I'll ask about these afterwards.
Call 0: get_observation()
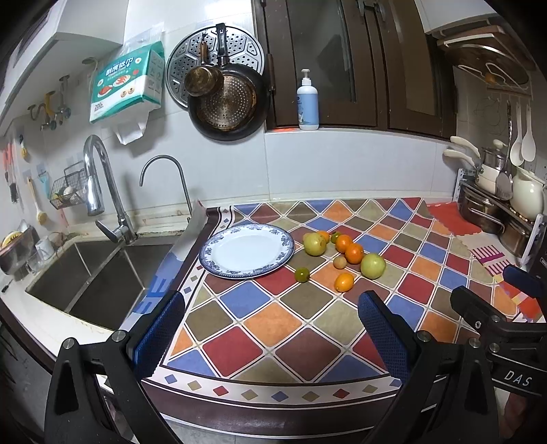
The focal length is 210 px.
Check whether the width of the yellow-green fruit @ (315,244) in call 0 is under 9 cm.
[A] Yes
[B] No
[A] Yes

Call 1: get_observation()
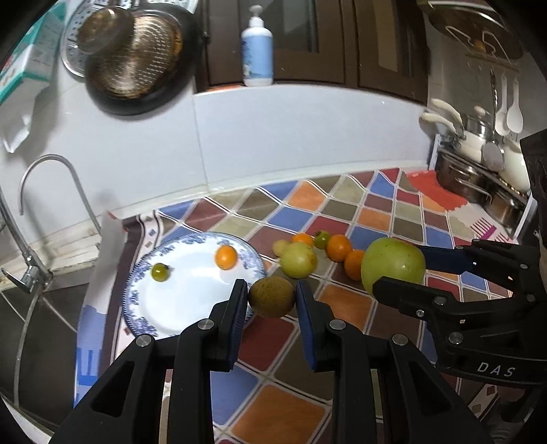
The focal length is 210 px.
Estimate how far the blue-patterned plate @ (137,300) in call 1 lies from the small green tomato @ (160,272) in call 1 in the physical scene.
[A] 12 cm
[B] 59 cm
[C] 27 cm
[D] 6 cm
[D] 6 cm

